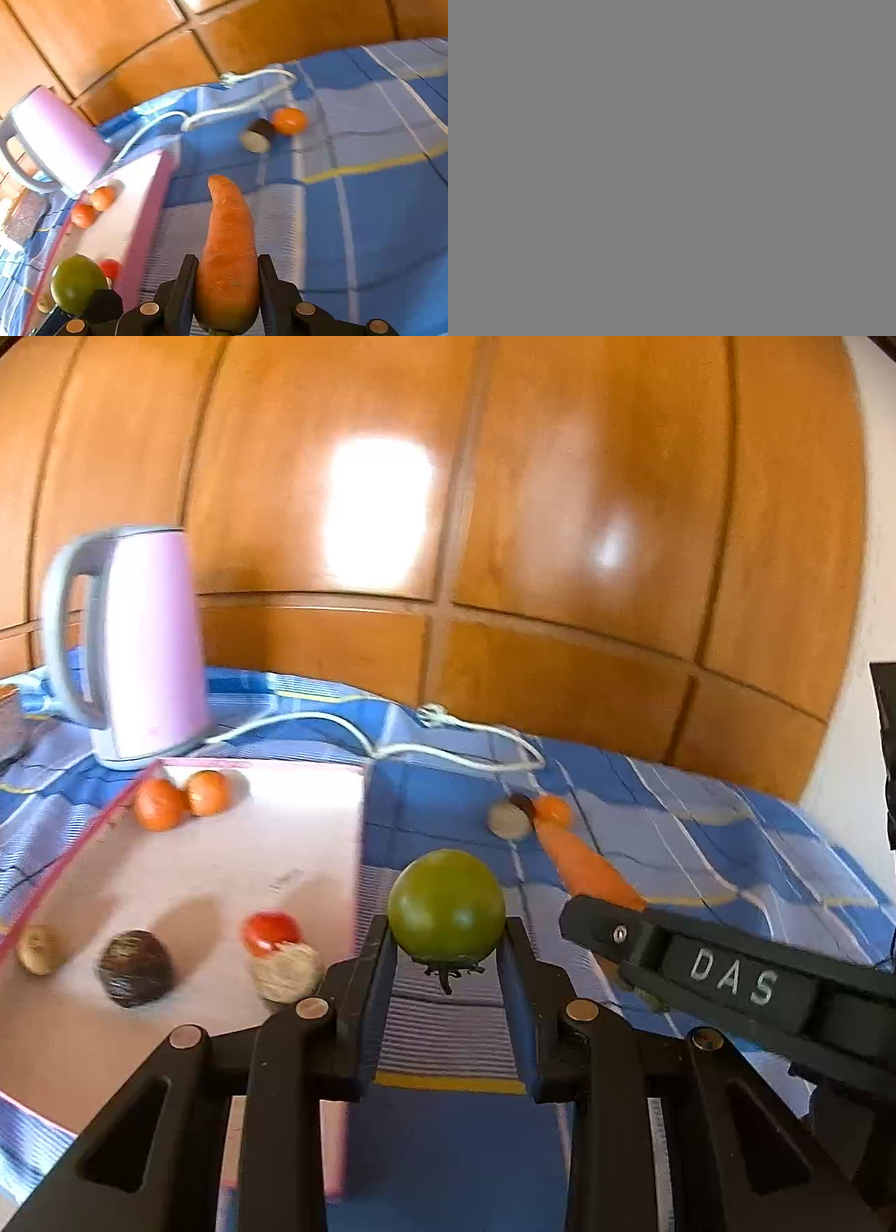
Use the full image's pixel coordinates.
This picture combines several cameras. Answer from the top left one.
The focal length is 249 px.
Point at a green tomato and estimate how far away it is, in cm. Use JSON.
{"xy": [76, 288], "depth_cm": 10.2}
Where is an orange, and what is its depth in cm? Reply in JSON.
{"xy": [287, 120], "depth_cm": 26.9}
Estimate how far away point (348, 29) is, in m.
0.357
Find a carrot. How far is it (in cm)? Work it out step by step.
Position in the image: (228, 257)
Edges: (197, 268), (257, 271)
Span in the image = √((257 − 197)² + (271 − 268)²) = 60 px
True span ≈ 2.6 cm
Distance = focal length × true span ÷ span in the image = 249 × 2.6 ÷ 60 = 10.8 cm
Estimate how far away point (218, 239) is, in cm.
11.4
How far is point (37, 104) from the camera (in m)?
0.343
